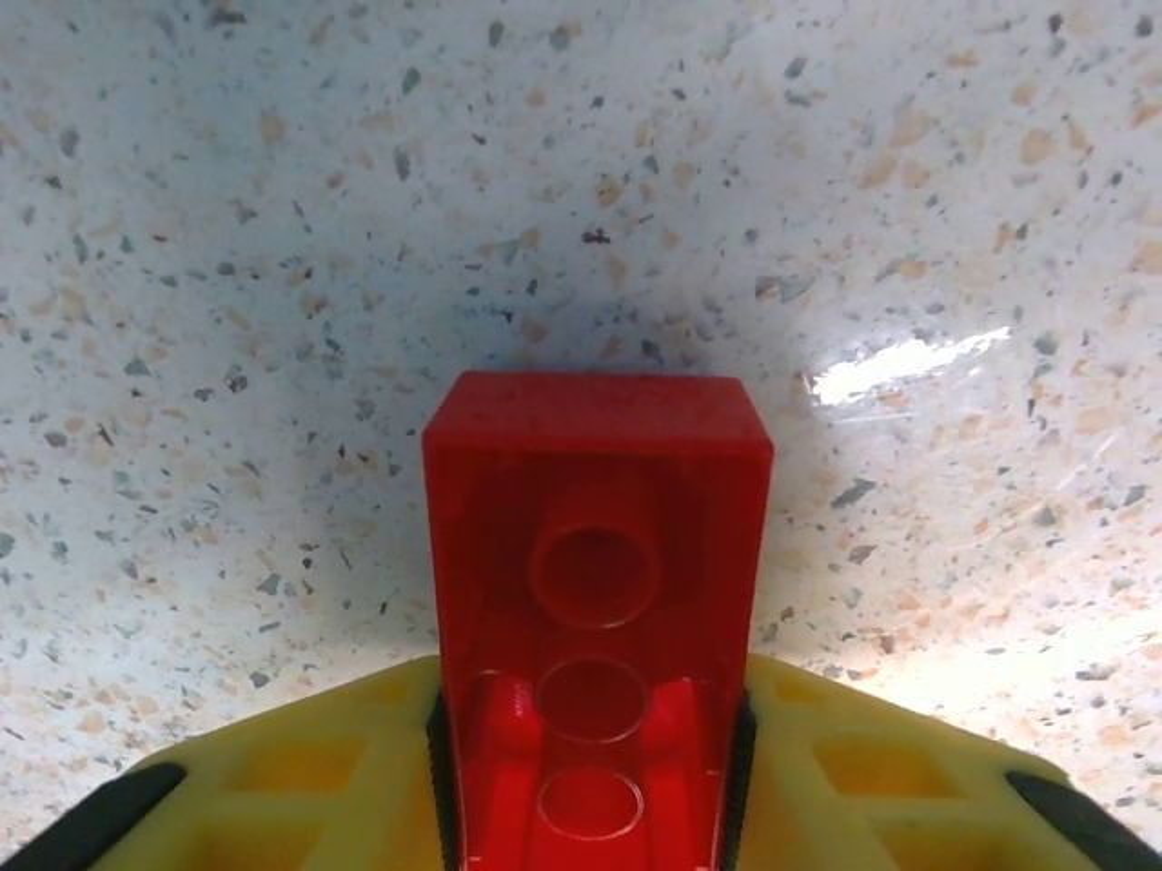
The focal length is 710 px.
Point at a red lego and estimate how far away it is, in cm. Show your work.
Pixel: (600, 499)
Edge pixels: (440, 621), (748, 621)
Span in pixels = 748 − 440 = 308 px
True span ≈ 3.2 cm
Depth = focal length × true span ÷ span in pixels = 710 × 3.2 ÷ 308 = 7.4 cm
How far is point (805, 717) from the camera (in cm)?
7.2
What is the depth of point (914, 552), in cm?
9.2
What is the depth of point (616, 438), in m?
0.067
